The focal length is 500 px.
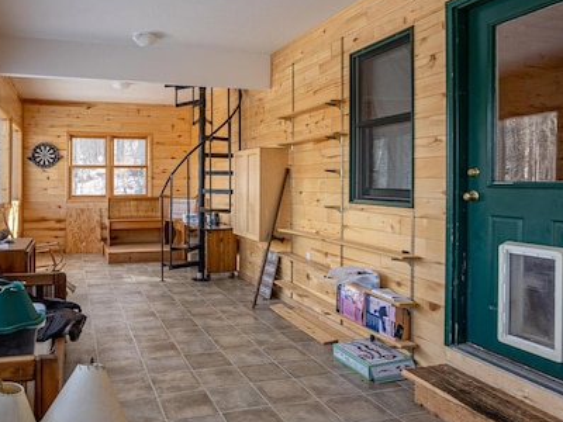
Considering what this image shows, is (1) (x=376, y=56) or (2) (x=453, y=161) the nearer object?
(2) (x=453, y=161)

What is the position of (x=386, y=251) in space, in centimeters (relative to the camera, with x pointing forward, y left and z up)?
(348, -69, -27)

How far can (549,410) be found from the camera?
2504mm

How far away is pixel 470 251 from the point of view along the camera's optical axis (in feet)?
10.2

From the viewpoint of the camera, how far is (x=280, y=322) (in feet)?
14.5

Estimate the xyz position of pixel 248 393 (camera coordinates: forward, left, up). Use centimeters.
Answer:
(290, 20, -106)

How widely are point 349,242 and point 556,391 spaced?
69.7 inches

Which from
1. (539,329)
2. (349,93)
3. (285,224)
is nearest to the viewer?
(539,329)

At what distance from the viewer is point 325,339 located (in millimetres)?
3912

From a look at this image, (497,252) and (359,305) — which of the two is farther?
(359,305)

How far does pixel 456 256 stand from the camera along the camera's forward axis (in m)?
3.12

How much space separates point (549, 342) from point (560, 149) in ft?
3.05

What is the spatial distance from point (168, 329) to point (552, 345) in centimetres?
270

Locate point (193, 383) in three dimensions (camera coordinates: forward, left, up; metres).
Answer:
(3.00, 0.54, -1.05)

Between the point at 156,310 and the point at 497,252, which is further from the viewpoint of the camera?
the point at 156,310

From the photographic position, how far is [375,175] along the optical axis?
4028 mm

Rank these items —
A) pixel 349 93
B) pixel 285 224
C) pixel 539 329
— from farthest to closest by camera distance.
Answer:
1. pixel 285 224
2. pixel 349 93
3. pixel 539 329

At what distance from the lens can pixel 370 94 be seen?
13.3 ft

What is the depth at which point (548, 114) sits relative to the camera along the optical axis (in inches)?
105

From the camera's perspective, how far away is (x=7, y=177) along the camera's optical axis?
695cm

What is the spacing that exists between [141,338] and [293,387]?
1.42 meters

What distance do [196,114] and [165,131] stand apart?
83 centimetres

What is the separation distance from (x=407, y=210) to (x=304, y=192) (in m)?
1.62
